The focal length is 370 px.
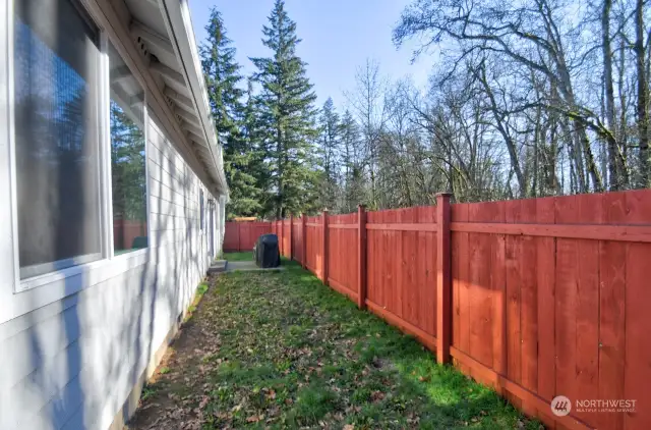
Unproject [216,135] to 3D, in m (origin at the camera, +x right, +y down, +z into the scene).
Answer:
(-1.92, -1.40, 6.42)

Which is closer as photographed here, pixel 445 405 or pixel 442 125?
pixel 445 405

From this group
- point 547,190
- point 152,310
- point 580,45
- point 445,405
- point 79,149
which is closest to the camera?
point 79,149

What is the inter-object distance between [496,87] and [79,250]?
1096 centimetres

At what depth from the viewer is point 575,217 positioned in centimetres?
227

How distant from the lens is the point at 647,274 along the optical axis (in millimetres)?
1852

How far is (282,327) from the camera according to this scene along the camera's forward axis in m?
5.21

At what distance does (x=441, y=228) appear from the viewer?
142 inches

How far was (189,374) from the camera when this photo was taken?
3.69 metres

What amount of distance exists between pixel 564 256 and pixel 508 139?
9.49 m

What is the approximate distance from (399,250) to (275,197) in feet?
77.5

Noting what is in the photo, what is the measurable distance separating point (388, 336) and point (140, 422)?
2746 millimetres

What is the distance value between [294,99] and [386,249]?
2434 cm

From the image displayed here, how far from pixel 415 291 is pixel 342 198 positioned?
20854 mm

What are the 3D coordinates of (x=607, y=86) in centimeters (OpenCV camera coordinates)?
(575, -262, 745)

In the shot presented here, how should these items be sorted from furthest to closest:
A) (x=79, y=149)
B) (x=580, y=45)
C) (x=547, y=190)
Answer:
(x=547, y=190), (x=580, y=45), (x=79, y=149)

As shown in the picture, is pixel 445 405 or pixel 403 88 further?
pixel 403 88

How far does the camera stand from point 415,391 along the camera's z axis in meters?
3.11

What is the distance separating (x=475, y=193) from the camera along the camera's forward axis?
1238 cm

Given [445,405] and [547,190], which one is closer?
[445,405]

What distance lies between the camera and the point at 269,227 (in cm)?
1967

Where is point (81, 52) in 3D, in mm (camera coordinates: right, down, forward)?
(-1365, -909, 2051)

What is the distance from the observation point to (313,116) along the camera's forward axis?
2914cm
